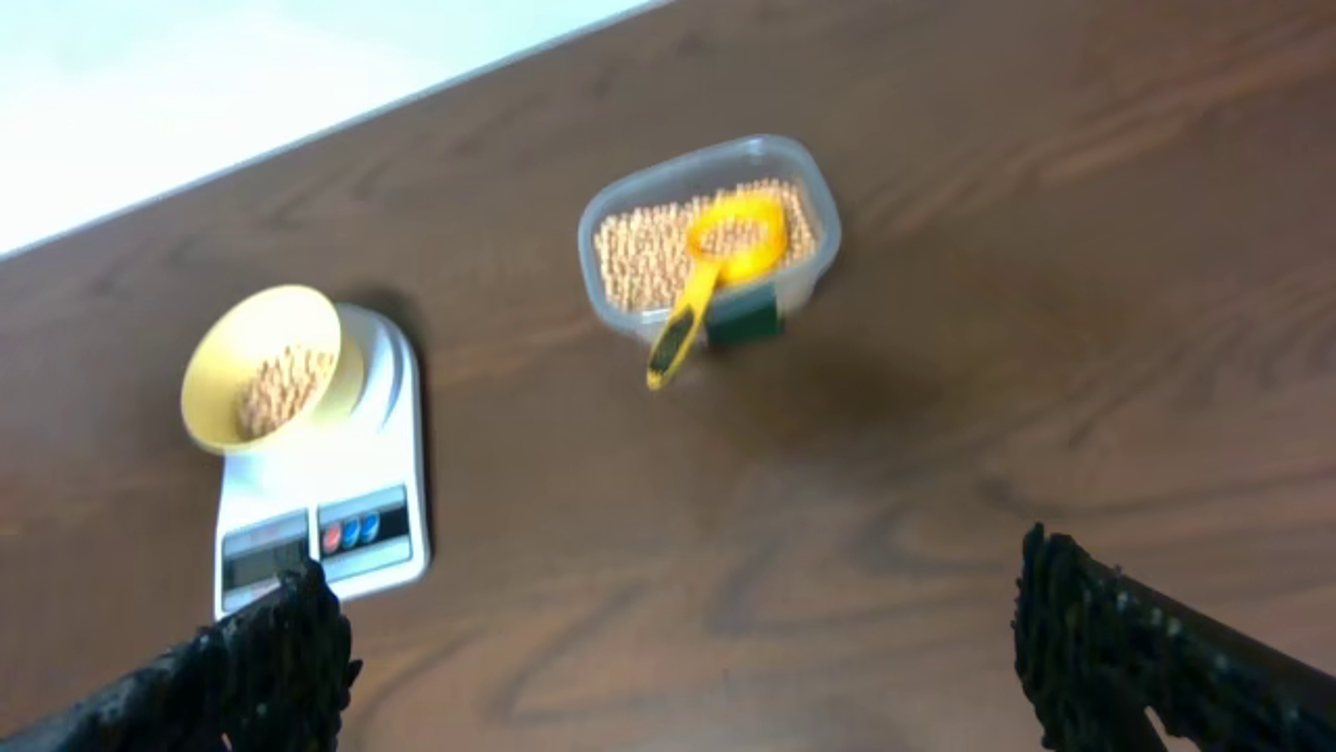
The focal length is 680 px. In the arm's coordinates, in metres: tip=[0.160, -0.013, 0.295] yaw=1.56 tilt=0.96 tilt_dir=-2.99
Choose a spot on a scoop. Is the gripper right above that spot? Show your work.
Scoop: pixel (731, 270)
Spot straight below the gripper: (794, 720)
Offset right in the picture ≈ -0.012 m
Offset up in the picture ≈ 0.240 m
Picture right, in the arm's axes = (cos(yaw), sin(yaw)) = (cos(1.56), sin(1.56)) = (0.011, 1.000)
Picture up, in the arm's axes = (-sin(yaw), cos(yaw)) = (-1.000, 0.011)
Move = offset right · picture right + offset up · picture up = -0.012 · (0.011, 1.000) + 0.240 · (-1.000, 0.011) = (-0.240, -0.009) m
Goal = tip + move = (0.160, -0.013) + (-0.240, -0.009) = (-0.080, -0.022) m
Length of the move = √((-0.240)² + (-0.009)²) = 0.240 m
Lined up (within 0.02 m)? 0.240 ≥ 0.02, so no
